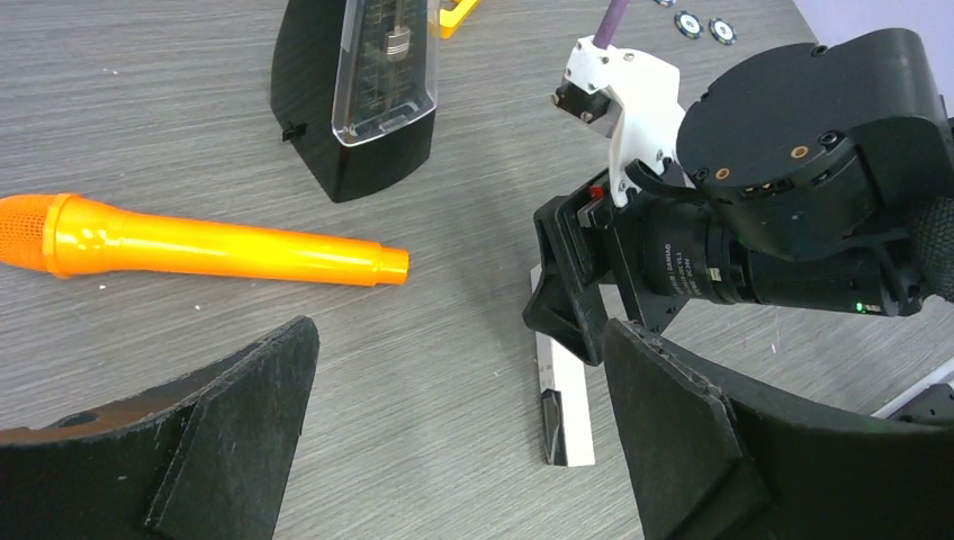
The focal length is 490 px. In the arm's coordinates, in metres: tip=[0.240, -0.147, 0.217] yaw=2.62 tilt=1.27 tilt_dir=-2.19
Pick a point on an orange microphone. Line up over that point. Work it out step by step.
Orange microphone: pixel (68, 235)
Going straight down, the gripper lands at: (377, 407)
Error right in the picture ≈ -0.183 m
Error up in the picture ≈ 0.079 m
Picture right, in the arm's axes = (cos(yaw), sin(yaw)) = (cos(2.62), sin(2.62)) = (-0.867, 0.498)
Picture up, in the arm's axes = (-sin(yaw), cos(yaw)) = (-0.498, -0.867)
Move = error right × picture right + error up × picture up = -0.183 × (-0.867, 0.498) + 0.079 × (-0.498, -0.867) = (0.119, -0.160) m
New position = tip + move = (0.240, -0.147) + (0.119, -0.160) = (0.359, -0.307) m
Length of the move = √(0.119² + (-0.160)²) = 0.199 m
Lined up before the move (within 0.02 m)? 0.199 ≥ 0.02, so no
